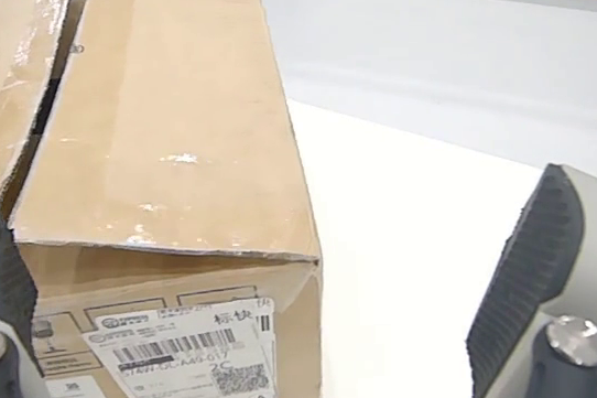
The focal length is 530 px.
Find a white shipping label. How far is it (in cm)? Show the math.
Position in the image: (197, 368)
Edges: (113, 378), (274, 359)
Size in the image = sqrt((274 - 113)**2 + (378 - 359)**2) = 162 px
True size ~ 7.7 cm
Distance from the camera = focal length * true size / size in the image = 530 * 7.7 / 162 = 25.2 cm
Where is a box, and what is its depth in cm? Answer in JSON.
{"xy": [158, 300], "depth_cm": 21.9}
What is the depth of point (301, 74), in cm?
162.4
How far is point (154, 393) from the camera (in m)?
0.269
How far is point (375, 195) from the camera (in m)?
0.454
